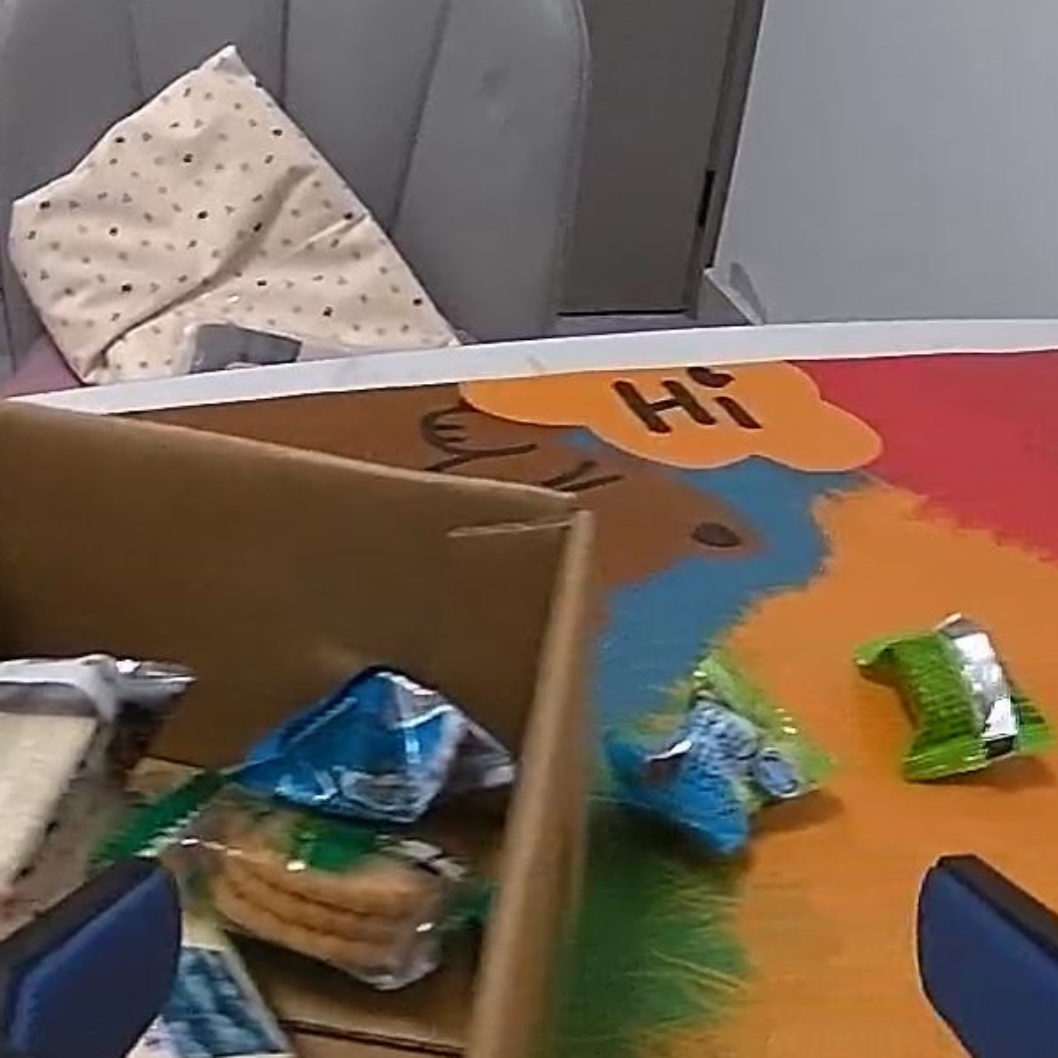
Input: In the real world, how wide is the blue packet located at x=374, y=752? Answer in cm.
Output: 3.3 cm
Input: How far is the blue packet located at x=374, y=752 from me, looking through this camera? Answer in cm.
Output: 27.8 cm
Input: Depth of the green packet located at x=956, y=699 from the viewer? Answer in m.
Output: 0.363 m
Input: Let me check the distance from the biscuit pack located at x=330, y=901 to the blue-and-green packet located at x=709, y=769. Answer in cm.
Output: 11.2 cm
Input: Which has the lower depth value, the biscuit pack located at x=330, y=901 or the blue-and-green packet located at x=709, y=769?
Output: The biscuit pack
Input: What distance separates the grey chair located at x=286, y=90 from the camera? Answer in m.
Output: 1.009 m
